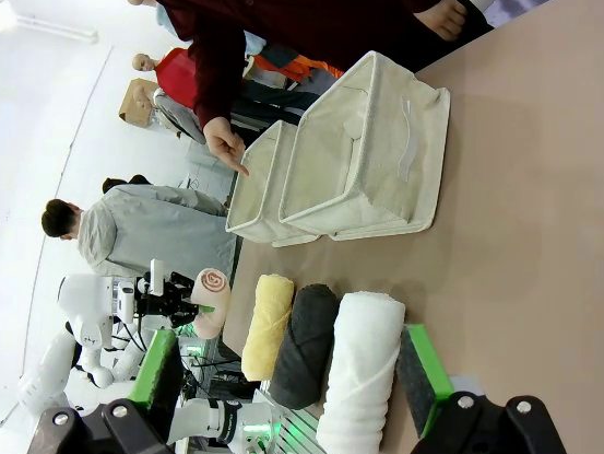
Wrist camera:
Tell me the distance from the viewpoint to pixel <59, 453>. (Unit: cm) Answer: 7.3
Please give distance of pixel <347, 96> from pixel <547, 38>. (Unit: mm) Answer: 346
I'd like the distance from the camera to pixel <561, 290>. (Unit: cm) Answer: 31.0
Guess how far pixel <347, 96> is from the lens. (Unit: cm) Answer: 64.5
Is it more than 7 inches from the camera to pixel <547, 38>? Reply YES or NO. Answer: YES
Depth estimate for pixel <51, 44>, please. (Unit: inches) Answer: 158.9
